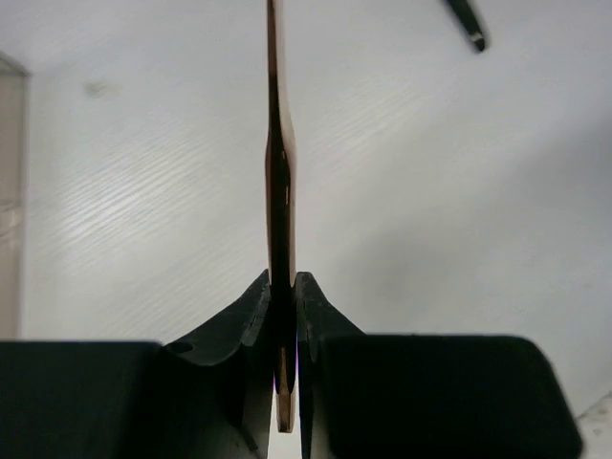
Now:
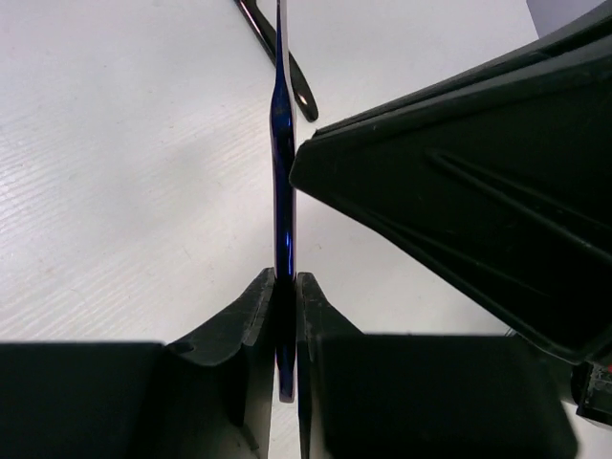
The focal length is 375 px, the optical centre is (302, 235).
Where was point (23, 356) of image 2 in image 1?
on the gripper
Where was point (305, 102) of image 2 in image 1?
[480, 37]
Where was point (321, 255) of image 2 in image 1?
[493, 193]
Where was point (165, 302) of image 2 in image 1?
[348, 225]
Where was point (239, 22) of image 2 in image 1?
out of view
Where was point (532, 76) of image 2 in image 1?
moved
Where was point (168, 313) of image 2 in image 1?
[350, 234]
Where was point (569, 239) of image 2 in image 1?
out of view
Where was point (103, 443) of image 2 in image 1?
on the gripper
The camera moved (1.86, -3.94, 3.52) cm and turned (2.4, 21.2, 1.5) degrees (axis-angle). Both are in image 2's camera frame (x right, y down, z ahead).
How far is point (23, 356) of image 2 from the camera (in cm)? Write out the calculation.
Same point in image 1: it moves with the camera, so can't triangulate
Depth by eye ≈ 3.3 cm
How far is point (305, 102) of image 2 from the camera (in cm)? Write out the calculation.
Same point in image 1: (480, 37)
Lens distortion: small
With the camera's turn undone = (480, 37) rotated by (-2.4, -21.2, -1.5) degrees = (323, 71)
Shift in y = 71 - 102 = -31 px
Pixels from centre = 71 - 235 = -164 px
Depth = (focal length * move down - pixels from centre * move ahead) / shift = (375 * (-3.94) - (-164) * 3.52) / (-31) = (-1477.5 - (-577.28)) / (-31) = -900.22 / (-31) = 29.0 cm
